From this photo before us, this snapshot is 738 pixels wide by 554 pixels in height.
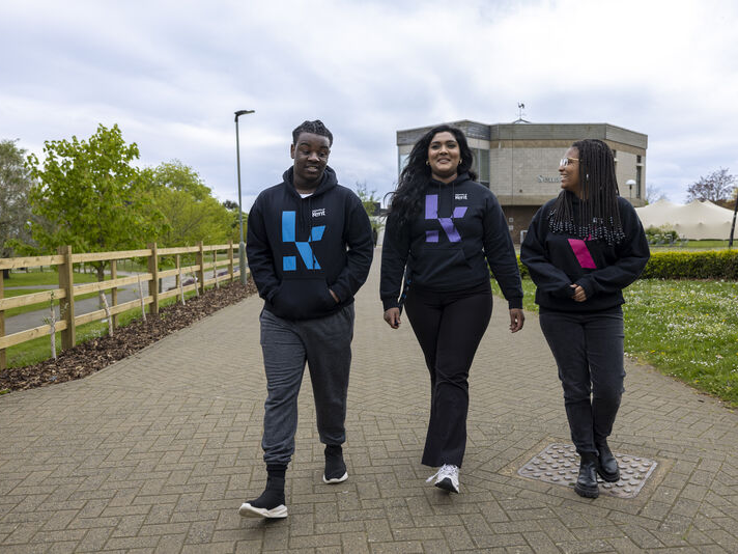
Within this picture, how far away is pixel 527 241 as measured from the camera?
355cm

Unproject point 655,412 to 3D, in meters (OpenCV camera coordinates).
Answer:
(2.30, 1.08, 4.73)

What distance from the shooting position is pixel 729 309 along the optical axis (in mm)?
9017

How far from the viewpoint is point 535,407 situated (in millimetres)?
4989

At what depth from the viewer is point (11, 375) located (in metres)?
6.61

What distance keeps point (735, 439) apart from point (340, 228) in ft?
10.2

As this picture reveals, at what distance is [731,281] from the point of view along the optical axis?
13.9 m

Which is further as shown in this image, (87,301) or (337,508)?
(87,301)

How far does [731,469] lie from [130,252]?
9561mm

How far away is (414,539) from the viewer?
2.79 m

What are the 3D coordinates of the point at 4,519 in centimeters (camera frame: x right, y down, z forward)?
(-187, 124, 311)

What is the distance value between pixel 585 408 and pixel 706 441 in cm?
136

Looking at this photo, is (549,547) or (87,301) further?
(87,301)

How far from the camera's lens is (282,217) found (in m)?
3.20

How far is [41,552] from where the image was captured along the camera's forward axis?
9.07 feet

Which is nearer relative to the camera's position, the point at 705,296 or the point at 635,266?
the point at 635,266

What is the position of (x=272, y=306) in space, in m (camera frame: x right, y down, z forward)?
(-0.52, 0.16, 3.21)

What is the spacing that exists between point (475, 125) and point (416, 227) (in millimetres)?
50435

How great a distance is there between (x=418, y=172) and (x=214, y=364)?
4.43 meters

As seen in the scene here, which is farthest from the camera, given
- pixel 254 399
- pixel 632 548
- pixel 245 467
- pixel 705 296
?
pixel 705 296

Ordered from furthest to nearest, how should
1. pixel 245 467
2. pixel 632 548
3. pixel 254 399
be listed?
pixel 254 399
pixel 245 467
pixel 632 548

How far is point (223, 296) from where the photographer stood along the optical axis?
16.5 meters

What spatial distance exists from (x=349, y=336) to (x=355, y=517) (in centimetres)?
94
